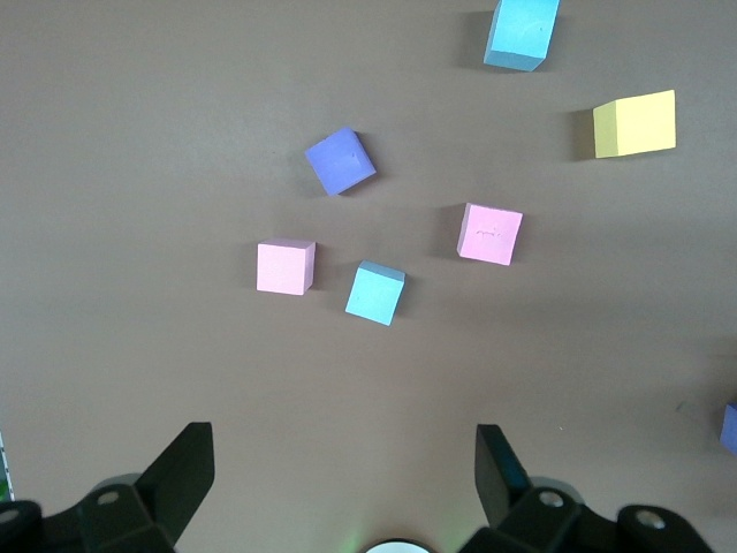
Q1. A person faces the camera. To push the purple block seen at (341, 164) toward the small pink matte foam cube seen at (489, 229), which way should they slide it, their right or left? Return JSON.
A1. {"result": "left"}

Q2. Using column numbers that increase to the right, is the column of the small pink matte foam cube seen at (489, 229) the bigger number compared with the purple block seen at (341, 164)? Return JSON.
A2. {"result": "yes"}

